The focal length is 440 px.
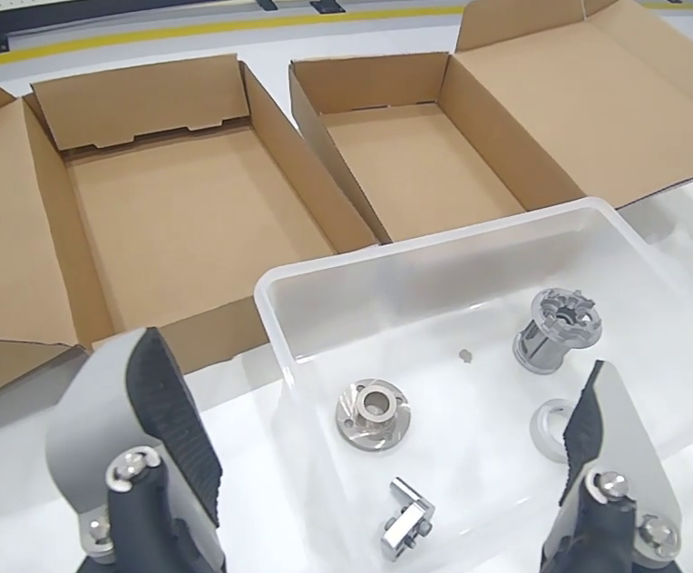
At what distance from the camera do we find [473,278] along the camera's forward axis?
1.230 feet

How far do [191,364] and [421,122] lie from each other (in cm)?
42.6

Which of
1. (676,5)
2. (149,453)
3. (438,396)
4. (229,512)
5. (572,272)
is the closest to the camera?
(149,453)

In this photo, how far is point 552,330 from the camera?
33.1cm

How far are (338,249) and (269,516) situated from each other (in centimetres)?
23.7

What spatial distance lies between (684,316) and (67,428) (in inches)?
14.73

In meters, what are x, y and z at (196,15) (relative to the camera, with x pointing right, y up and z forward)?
(-0.616, 1.104, 1.902)

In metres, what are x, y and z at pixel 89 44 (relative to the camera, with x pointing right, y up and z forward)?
(-0.936, 0.876, 1.666)

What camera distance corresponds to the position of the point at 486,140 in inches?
21.12

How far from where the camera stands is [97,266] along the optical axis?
1.282ft

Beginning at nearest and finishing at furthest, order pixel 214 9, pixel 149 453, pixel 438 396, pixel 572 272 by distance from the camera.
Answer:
pixel 149 453 → pixel 438 396 → pixel 572 272 → pixel 214 9

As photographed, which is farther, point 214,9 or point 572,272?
point 214,9

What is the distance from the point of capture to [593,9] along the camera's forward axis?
1.952 ft

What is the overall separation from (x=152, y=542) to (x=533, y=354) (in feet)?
1.13

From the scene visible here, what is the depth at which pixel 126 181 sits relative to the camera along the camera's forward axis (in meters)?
0.46

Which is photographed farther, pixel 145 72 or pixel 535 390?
pixel 145 72

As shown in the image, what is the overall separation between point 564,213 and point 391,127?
0.28 meters

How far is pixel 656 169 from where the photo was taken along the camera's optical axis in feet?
1.41

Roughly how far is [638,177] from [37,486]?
56.9cm

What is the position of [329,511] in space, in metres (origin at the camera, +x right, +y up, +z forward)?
(-0.011, -0.152, 0.278)

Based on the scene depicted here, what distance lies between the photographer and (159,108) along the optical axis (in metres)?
0.49

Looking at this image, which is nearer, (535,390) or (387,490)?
(387,490)

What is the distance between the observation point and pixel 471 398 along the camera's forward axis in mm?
342
